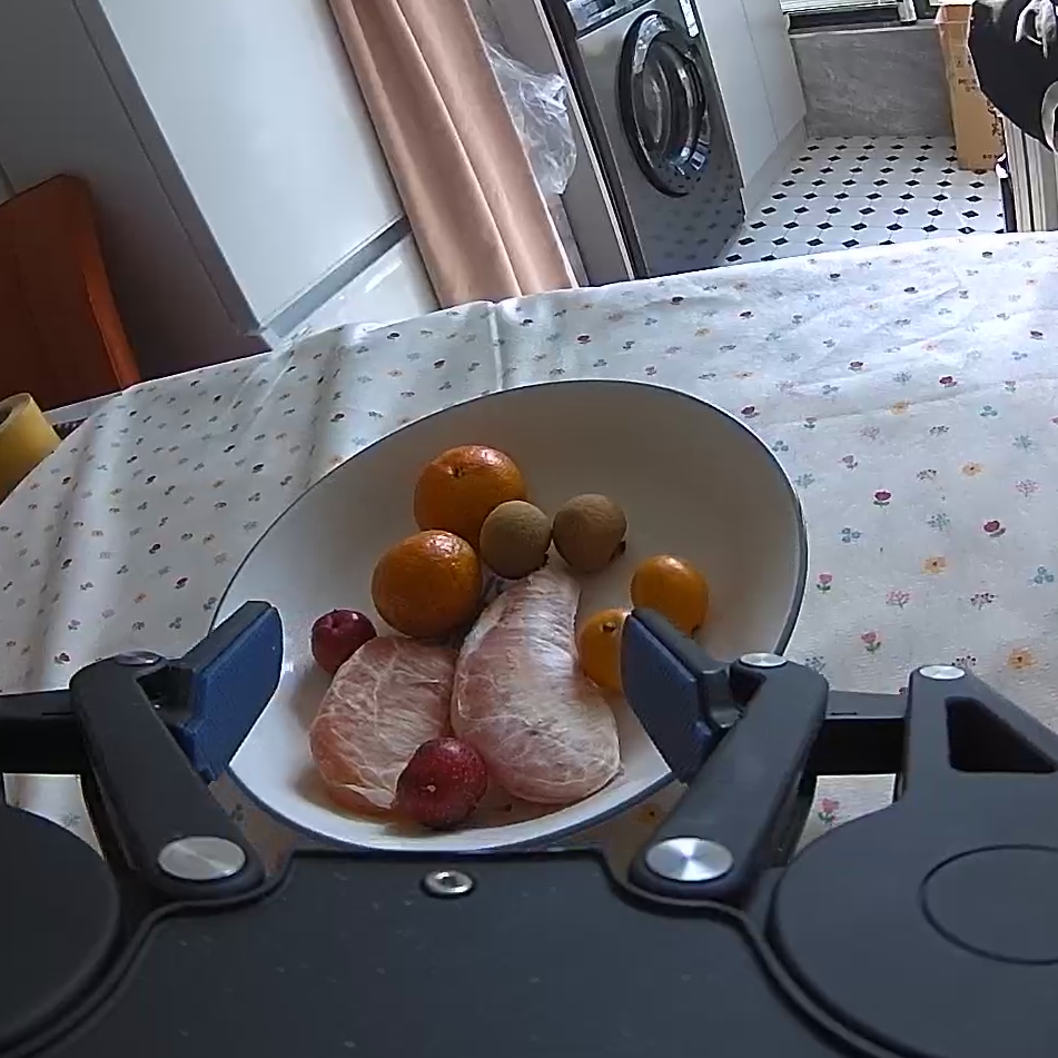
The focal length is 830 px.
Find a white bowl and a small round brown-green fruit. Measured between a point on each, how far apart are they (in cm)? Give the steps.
White bowl: at (698, 486), depth ≈ 27.7 cm
Small round brown-green fruit: at (586, 527), depth ≈ 27.9 cm
Gap in the image plane ≈ 4.1 cm
Depth gap = 27.9 - 27.7 = 0.2 cm
Distance = sqrt(gap in the image plane^2 + depth gap^2) = sqrt(4.1^2 + 0.2^2) = 4.1 cm
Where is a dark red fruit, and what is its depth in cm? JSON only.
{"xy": [444, 778], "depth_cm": 20.2}
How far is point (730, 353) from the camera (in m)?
0.376
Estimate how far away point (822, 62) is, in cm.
225.2
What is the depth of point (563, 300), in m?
0.476
